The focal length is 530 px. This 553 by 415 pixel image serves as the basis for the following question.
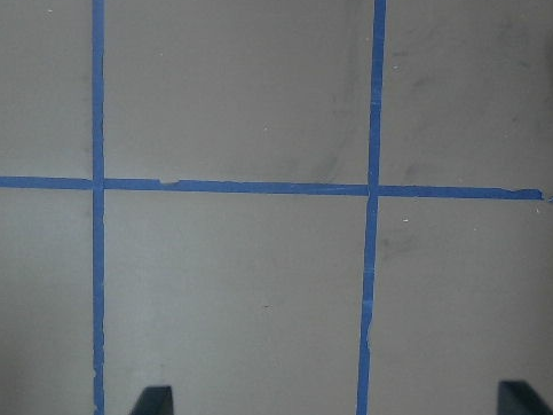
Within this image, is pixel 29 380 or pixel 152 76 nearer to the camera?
pixel 152 76

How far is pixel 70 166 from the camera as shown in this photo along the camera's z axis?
477mm

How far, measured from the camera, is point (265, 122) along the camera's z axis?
469 mm

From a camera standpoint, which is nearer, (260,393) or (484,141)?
(484,141)

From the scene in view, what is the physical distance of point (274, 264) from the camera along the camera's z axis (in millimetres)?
484

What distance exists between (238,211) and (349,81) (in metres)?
0.152

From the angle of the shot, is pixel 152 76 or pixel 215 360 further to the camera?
pixel 215 360

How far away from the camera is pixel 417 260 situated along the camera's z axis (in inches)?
18.94

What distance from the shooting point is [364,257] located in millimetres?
482

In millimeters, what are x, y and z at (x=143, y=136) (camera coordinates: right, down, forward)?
(-117, -62, 473)

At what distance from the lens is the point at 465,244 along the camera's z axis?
47.9 centimetres

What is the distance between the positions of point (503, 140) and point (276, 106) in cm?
20.6

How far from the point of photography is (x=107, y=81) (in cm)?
46.7

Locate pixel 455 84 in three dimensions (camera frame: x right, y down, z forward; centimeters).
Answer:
(15.8, -10.9, 46.2)

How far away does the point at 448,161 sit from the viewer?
47.0 cm

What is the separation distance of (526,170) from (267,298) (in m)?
0.262

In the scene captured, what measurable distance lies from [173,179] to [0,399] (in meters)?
0.264

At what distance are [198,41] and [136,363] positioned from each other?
0.298m

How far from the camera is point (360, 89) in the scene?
46.4 centimetres

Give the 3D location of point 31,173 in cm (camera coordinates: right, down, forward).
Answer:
(-21.8, -3.0, 47.9)
